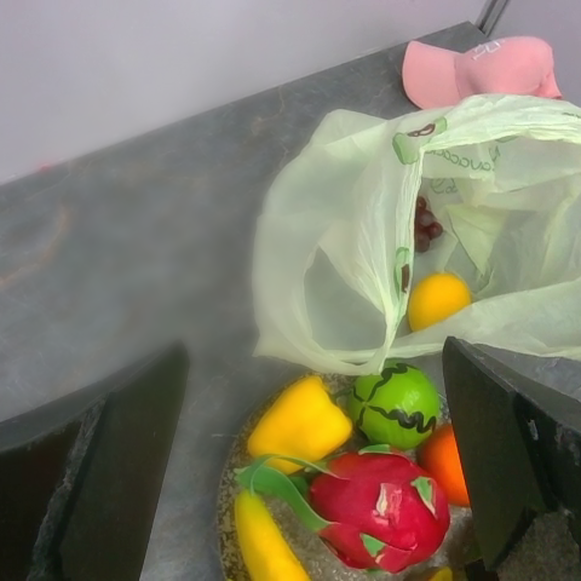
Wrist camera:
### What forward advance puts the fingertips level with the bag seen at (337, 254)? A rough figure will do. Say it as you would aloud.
Seventeen centimetres

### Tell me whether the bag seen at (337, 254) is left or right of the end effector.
Right

